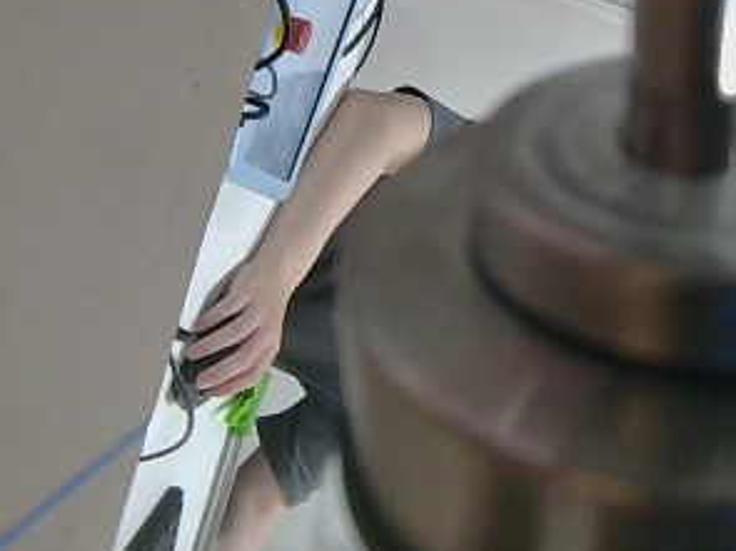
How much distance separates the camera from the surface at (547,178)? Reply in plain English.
The distance from the camera to the surface at (547,178) is 14.8 centimeters.
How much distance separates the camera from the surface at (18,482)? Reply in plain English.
The distance from the camera to the surface at (18,482) is 56.3 centimeters.
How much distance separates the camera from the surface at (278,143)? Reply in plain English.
The distance from the camera to the surface at (278,143) is 103.3 centimeters.
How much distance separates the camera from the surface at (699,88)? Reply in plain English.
The distance from the camera to the surface at (699,88) is 14.0 centimeters.
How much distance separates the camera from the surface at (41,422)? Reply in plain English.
The distance from the camera to the surface at (41,422) is 56.1 centimeters.
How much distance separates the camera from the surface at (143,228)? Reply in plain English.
The distance from the camera to the surface at (143,228) is 58.8 centimeters.
